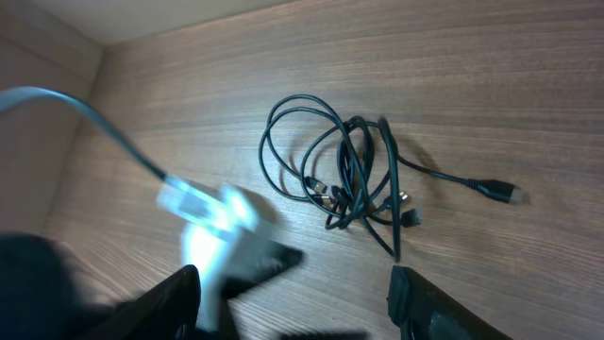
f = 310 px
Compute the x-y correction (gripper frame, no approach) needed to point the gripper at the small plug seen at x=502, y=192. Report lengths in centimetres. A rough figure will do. The alignment correction needed for the small plug seen at x=502, y=192 in the gripper frame is 21 centimetres right and 8 centimetres down.
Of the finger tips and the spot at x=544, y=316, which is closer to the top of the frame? The finger tips are closer to the top edge than the spot at x=544, y=316.
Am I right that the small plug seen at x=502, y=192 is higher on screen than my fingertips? Yes.
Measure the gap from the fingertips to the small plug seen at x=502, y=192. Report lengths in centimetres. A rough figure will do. Around 31 centimetres to the small plug seen at x=502, y=192.
